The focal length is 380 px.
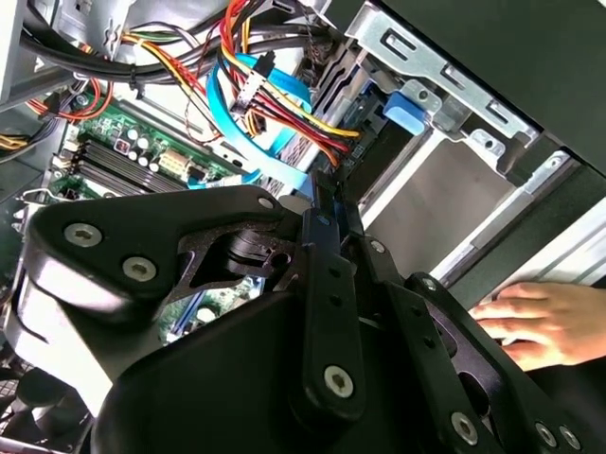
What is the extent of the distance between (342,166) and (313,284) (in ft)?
0.26

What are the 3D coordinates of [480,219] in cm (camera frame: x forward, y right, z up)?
(16.5, 7.9, 0.2)

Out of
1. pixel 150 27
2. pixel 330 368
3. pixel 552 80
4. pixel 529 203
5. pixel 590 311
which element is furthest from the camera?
pixel 590 311

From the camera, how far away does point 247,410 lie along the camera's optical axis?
61 millimetres

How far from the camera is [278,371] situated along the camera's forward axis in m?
0.07

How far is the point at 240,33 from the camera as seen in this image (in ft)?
0.67

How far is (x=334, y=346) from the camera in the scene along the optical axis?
0.07 m

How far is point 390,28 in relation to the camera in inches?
4.73

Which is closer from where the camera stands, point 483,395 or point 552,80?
point 483,395

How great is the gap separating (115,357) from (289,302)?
3.8 centimetres

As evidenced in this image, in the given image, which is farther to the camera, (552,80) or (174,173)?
(174,173)

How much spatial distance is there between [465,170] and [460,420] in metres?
0.18

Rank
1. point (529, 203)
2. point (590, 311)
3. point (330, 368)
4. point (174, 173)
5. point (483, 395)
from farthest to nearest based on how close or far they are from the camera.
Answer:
point (590, 311) → point (174, 173) → point (529, 203) → point (483, 395) → point (330, 368)

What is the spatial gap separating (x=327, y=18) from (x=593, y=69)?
90 millimetres

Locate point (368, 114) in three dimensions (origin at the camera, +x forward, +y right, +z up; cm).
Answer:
(15.1, 2.7, 4.5)

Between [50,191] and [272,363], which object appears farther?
[50,191]

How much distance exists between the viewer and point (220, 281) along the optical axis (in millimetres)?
104

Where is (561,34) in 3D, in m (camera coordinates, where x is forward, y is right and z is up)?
(0.117, 0.082, 0.060)

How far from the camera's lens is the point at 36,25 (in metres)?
0.17

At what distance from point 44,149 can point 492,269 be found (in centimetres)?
34.3

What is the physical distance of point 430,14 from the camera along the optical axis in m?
0.12

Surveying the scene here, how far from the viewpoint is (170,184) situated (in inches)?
12.24

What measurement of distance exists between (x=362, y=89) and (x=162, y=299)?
11.9 centimetres
